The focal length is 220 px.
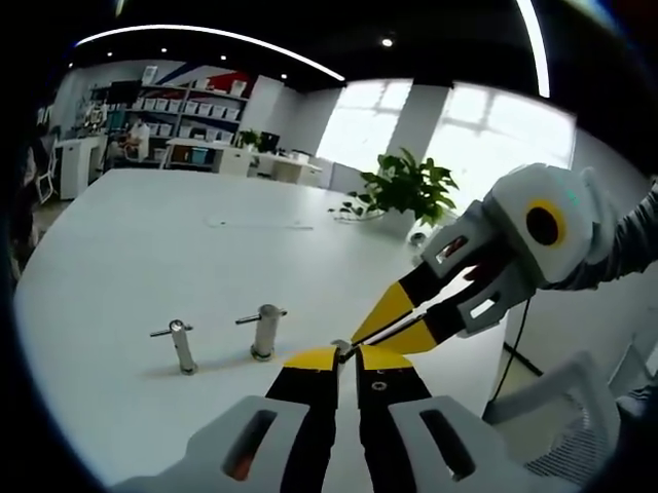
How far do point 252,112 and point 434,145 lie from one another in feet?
13.718

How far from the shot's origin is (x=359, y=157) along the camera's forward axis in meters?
3.474

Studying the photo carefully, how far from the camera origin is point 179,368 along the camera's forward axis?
0.457 ft

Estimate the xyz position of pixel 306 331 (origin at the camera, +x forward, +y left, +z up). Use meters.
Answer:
(0.259, 0.045, -0.101)

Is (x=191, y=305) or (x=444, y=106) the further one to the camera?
(x=444, y=106)

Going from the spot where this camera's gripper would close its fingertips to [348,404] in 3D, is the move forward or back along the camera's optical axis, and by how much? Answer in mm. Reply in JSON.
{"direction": "forward", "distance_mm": 65}

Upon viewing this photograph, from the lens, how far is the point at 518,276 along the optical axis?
0.111m

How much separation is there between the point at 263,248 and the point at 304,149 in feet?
15.919

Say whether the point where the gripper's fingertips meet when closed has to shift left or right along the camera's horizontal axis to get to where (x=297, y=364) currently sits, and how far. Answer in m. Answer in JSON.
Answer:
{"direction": "left", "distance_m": 0.024}

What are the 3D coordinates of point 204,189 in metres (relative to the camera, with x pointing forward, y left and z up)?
(0.598, 0.462, 0.206)

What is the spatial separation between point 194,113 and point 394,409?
17.418ft

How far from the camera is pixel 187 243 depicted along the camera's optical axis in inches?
12.44

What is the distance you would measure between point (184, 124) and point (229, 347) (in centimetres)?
520.3

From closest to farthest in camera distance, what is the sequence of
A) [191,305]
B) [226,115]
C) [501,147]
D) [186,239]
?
[191,305] → [186,239] → [501,147] → [226,115]

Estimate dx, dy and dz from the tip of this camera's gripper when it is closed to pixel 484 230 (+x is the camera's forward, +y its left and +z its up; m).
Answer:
(0.009, -0.092, 0.073)

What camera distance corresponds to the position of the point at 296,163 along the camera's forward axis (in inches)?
124.17

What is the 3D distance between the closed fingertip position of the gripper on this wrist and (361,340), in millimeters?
17

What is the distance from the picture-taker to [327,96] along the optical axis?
13.539 ft

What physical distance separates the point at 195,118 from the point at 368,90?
3657mm

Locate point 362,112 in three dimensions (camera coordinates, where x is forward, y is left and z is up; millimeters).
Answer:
(3429, -357, 2565)

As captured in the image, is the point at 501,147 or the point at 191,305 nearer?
the point at 191,305

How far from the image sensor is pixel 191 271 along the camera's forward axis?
0.867 ft

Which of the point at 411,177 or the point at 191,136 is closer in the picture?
the point at 411,177

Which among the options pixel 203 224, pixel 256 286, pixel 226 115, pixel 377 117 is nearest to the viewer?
pixel 256 286

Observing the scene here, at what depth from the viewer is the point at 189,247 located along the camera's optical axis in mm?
311

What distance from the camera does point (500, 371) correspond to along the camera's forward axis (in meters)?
1.335

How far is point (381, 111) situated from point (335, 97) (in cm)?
153.9
